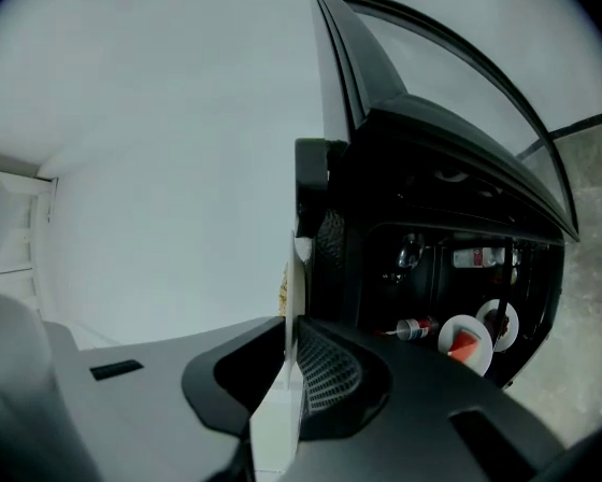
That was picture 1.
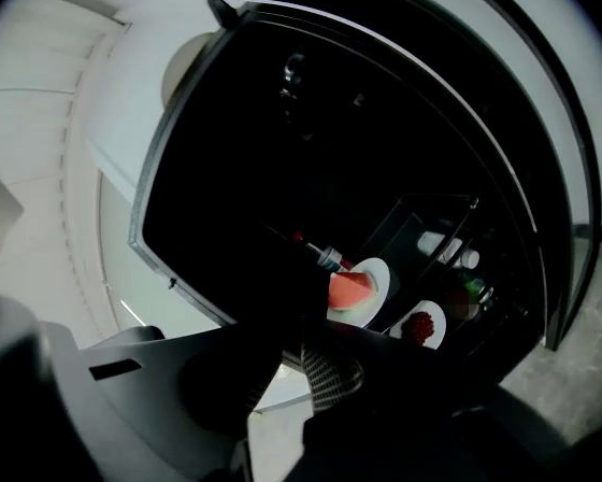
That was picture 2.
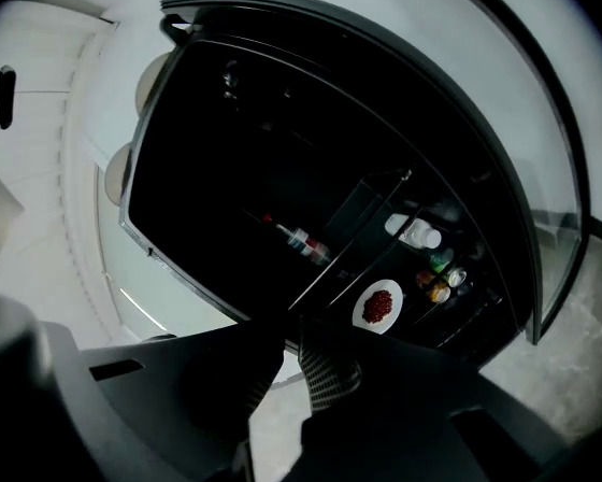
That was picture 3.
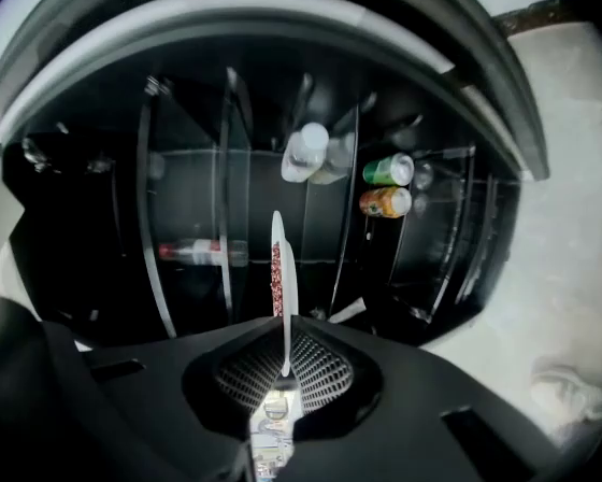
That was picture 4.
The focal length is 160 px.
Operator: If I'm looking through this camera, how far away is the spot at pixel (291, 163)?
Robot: 265 millimetres
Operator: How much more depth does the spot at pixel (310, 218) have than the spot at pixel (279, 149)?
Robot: 77 millimetres
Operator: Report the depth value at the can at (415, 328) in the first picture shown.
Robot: 383 millimetres
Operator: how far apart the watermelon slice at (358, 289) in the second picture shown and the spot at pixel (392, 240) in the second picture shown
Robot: 263 millimetres
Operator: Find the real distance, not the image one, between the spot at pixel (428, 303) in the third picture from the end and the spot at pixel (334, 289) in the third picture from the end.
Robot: 271 millimetres
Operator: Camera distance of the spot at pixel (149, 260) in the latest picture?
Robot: 124 millimetres
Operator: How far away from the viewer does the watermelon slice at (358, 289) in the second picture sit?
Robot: 248 millimetres
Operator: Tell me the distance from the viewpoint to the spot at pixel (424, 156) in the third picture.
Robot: 138 millimetres
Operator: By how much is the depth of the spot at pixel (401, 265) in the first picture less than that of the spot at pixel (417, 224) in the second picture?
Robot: 256 millimetres
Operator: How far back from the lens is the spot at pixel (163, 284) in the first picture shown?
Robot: 439 millimetres
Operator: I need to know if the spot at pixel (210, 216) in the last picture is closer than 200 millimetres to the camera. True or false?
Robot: false
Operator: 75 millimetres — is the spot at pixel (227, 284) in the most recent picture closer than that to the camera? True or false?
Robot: false
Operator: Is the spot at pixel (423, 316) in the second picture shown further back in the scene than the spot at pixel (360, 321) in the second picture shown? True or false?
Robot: true
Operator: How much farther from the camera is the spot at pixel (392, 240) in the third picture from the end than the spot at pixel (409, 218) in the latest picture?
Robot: 108 millimetres
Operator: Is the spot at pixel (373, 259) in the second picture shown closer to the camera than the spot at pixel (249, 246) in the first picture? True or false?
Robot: true
